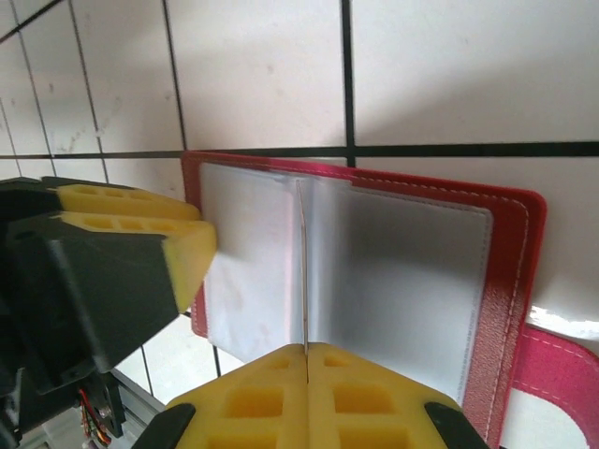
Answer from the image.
Could you check which is nearer to the camera, pixel 85,291 or pixel 218,284?
pixel 85,291
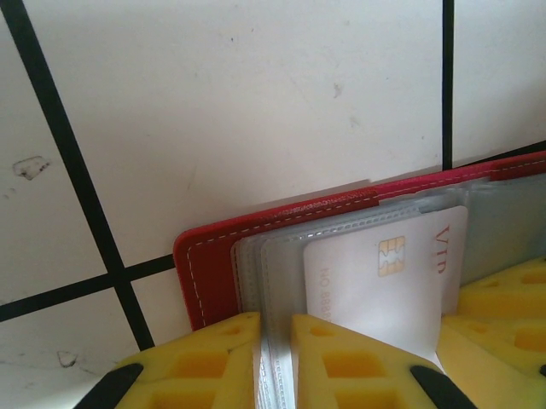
Could you check which is nearer to the camera, pixel 185,344 or pixel 429,180?
pixel 185,344
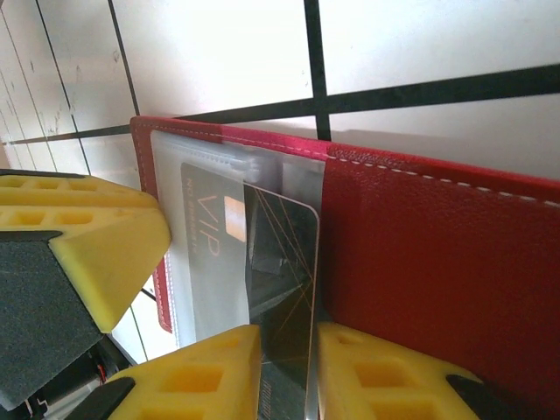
Could you check which is nearer to the camera, pixel 190,216 or pixel 325,68?
pixel 325,68
